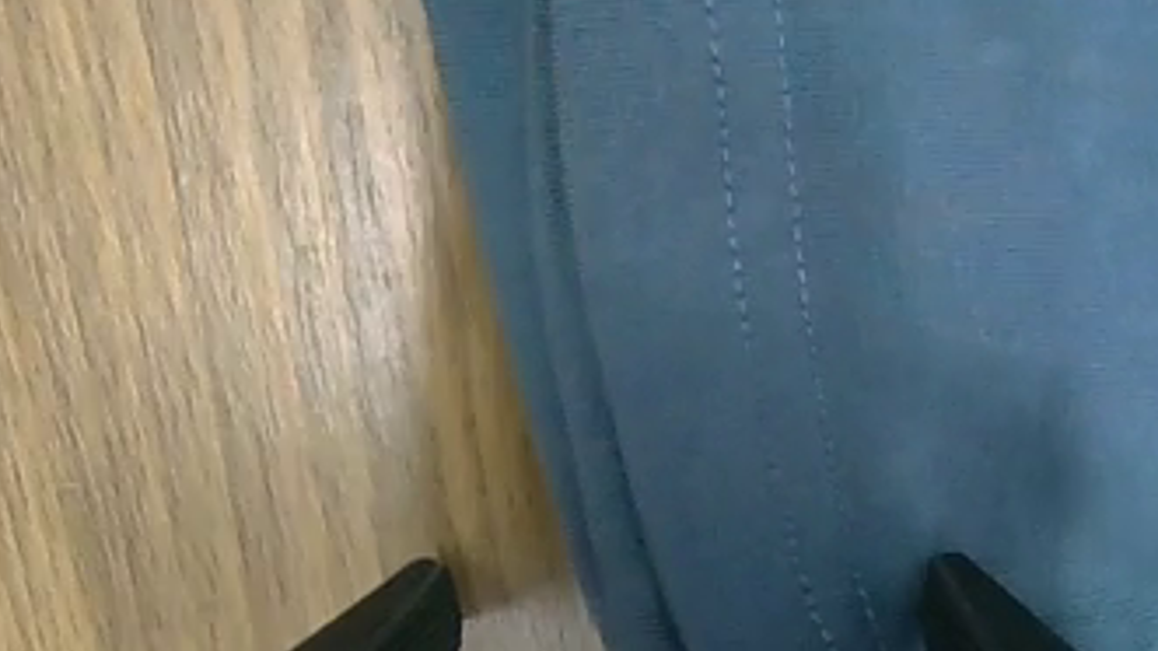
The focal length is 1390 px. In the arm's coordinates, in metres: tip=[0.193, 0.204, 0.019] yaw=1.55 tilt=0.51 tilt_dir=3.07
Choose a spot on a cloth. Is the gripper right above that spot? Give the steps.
Cloth: at (1142, 92)
Spot straight below the gripper: (686, 587)
Error right in the image ~ 0.045 m
Error up in the image ~ 0.052 m
Image right, in the arm's axes = (cos(yaw), sin(yaw)) = (cos(1.55), sin(1.55)) = (0.021, 1.000)
Image up, in the arm's axes = (-sin(yaw), cos(yaw)) = (-1.000, 0.021)
Move = error right * image right + error up * image up = 0.045 * (0.021, 1.000) + 0.052 * (-1.000, 0.021) = (-0.051, 0.046) m
Goal = tip + move = (0.193, 0.204) + (-0.051, 0.046) = (0.142, 0.250) m
Distance to move = sqrt((-0.051)**2 + 0.046**2) = 0.069 m
Lined up (within 0.02 m)? 0.069 >= 0.02, so no
